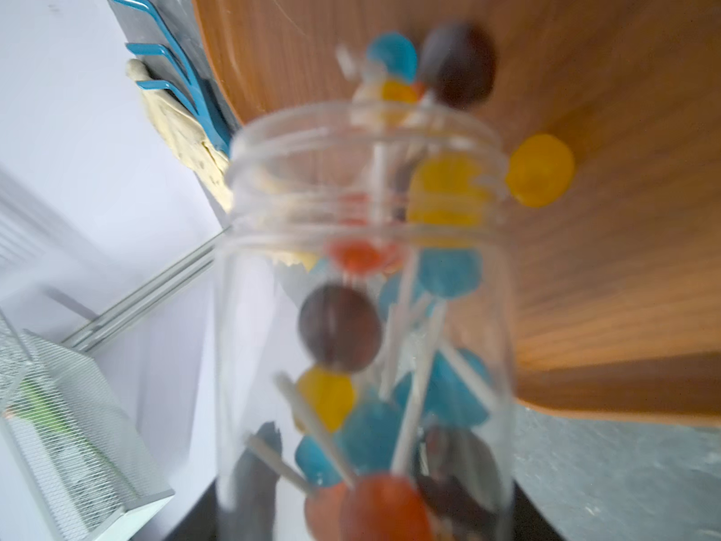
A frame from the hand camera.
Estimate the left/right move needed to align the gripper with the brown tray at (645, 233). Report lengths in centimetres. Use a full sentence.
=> The lateral offset of the brown tray at (645, 233) from the gripper fingertips is 6.7 cm to the right.
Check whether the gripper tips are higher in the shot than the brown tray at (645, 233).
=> No.
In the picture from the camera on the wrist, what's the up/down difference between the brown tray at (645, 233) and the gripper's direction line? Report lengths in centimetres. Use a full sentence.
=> The up/down move of the end effector in its own frame that lines it up with the brown tray at (645, 233) is 6.3 cm up.
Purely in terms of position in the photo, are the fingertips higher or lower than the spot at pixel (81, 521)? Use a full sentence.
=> The fingertips are higher in the photo.
